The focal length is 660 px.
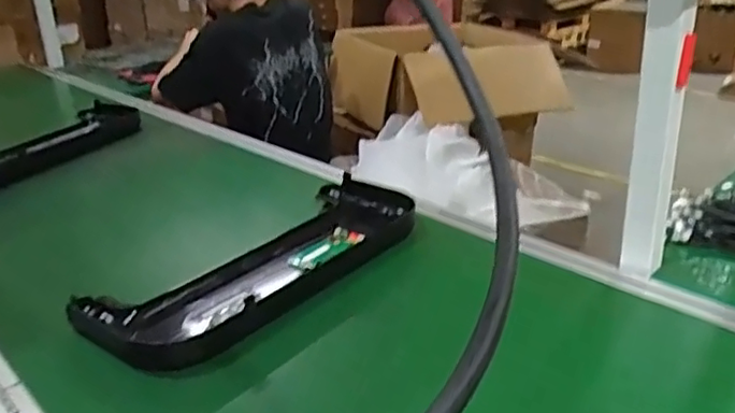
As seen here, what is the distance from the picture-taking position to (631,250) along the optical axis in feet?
2.799

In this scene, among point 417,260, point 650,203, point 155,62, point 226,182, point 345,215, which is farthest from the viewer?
point 155,62

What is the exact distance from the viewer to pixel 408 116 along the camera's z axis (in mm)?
2040

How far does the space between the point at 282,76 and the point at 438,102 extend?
18.91 inches

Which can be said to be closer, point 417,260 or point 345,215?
point 417,260

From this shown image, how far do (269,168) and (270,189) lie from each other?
0.214 ft

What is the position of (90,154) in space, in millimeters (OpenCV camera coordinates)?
(-625, -118, 1496)

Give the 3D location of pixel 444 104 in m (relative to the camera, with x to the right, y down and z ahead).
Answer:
(0.235, -0.310, 2.023)

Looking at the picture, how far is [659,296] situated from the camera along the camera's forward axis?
823 mm

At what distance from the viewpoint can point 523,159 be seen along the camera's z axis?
7.965ft

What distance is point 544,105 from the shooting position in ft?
7.565

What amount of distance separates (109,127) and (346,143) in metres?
0.896

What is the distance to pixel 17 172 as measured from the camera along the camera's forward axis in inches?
51.86

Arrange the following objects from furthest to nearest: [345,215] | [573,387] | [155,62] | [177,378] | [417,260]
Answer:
[155,62]
[345,215]
[417,260]
[177,378]
[573,387]

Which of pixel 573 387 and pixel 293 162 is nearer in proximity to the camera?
pixel 573 387

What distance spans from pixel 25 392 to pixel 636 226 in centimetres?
73.8

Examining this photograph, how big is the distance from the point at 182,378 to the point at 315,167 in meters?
1.349

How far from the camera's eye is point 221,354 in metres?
0.734

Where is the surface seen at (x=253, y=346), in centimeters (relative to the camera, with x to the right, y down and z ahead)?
(-12.8, 15.7, 74.3)

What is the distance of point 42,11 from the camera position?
2.361m

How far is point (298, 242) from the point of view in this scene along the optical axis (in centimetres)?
99.6

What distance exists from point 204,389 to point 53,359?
0.164m

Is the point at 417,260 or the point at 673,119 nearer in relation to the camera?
the point at 673,119
